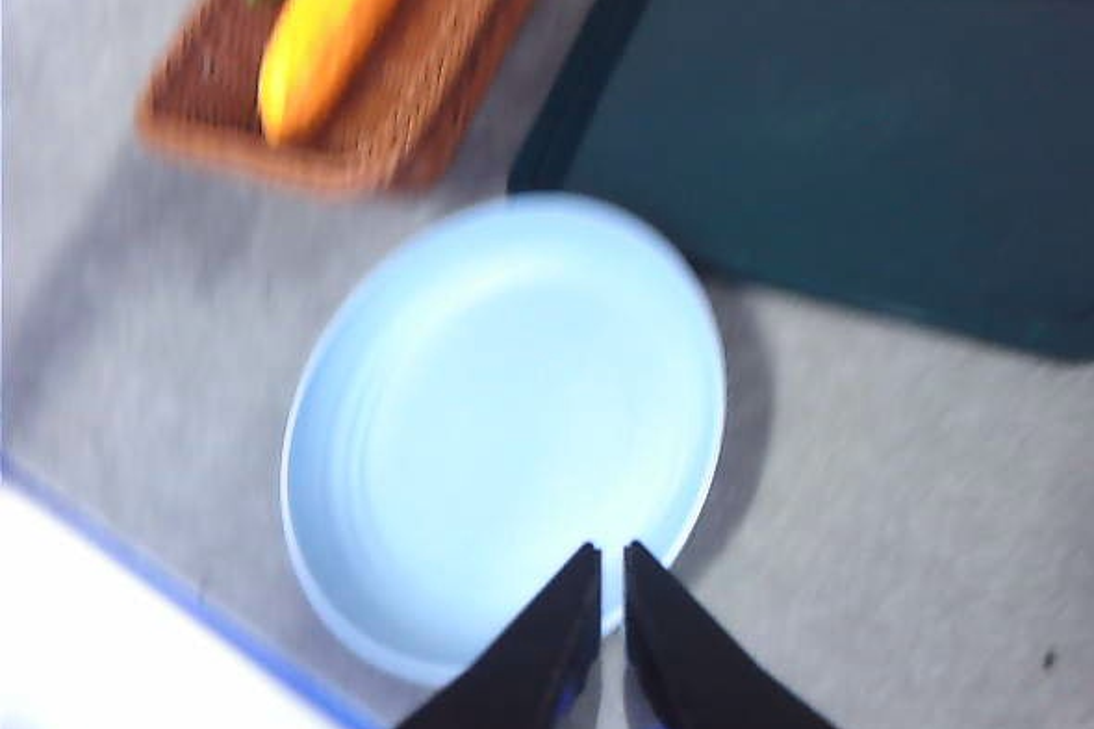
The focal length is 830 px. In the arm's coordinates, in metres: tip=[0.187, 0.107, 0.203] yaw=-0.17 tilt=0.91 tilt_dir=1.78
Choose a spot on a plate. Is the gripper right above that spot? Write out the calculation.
Plate: at (503, 425)
Going straight down, the gripper lands at: (842, 680)
Gap right in the image ≈ -0.127 m
Gap up in the image ≈ 0.104 m
Image right, in the arm's axes = (cos(yaw), sin(yaw)) = (cos(-0.17), sin(-0.17)) = (0.986, -0.169)
Image up, in the arm's axes = (-sin(yaw), cos(yaw)) = (0.169, 0.986)
Move = gap right × image right + gap up × image up = -0.127 × (0.986, -0.169) + 0.104 × (0.169, 0.986) = (-0.108, 0.124) m
New position = tip + move = (0.187, 0.107) + (-0.108, 0.124) = (0.079, 0.231) m
Distance to move = √((-0.108)² + 0.124²) = 0.164 m
Lined up (within 0.02 m)? 0.164 ≥ 0.02, so no
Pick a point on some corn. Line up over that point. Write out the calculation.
Corn: at (336, 25)
Going straight down, the gripper lands at: (842, 680)
Gap right in the image ≈ -0.216 m
Gap up in the image ≈ 0.326 m
Image right, in the arm's axes = (cos(yaw), sin(yaw)) = (cos(-0.17), sin(-0.17)) = (0.986, -0.169)
Image up, in the arm's axes = (-sin(yaw), cos(yaw)) = (0.169, 0.986)
Move = gap right × image right + gap up × image up = -0.216 × (0.986, -0.169) + 0.326 × (0.169, 0.986) = (-0.158, 0.358) m
New position = tip + move = (0.187, 0.107) + (-0.158, 0.358) = (0.029, 0.465) m
Distance to move = √((-0.158)² + 0.358²) = 0.391 m
Lined up before moving (within 0.02 m)? 0.391 ≥ 0.02, so no
